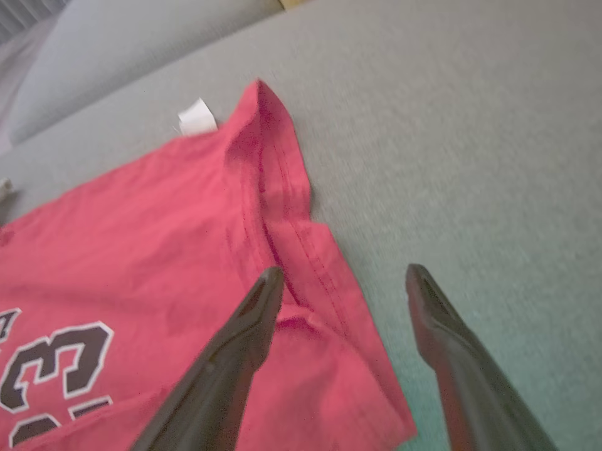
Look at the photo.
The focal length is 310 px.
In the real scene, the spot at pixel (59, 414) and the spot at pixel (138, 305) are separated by 7.6cm, point to point.
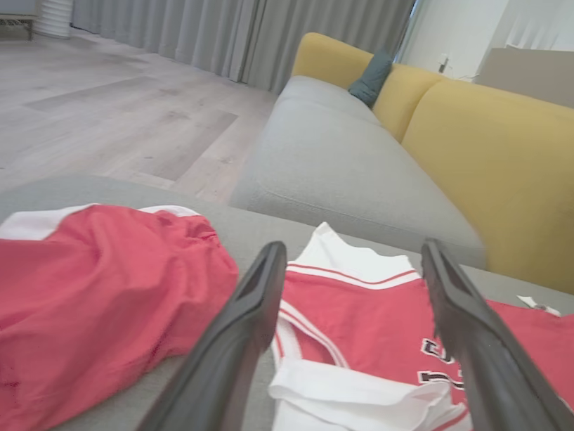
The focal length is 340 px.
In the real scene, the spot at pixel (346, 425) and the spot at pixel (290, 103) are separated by 140.2cm, point to point.
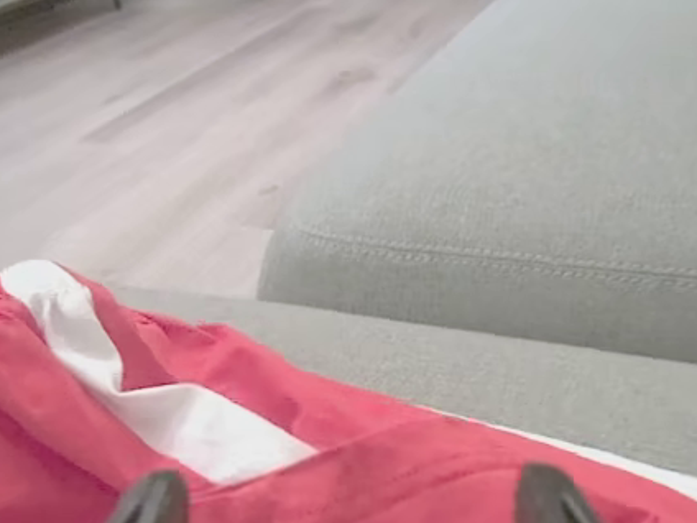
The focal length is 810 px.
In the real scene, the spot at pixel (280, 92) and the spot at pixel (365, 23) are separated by 64.9cm, point to point.
